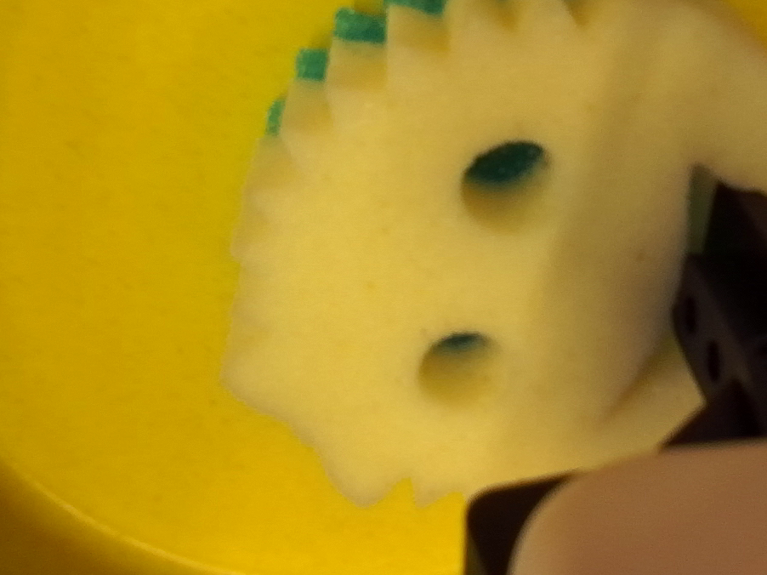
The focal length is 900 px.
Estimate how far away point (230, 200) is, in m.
0.176
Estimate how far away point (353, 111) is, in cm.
13.1
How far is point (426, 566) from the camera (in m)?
0.241
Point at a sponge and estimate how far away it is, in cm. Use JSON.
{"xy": [495, 127], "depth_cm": 13.4}
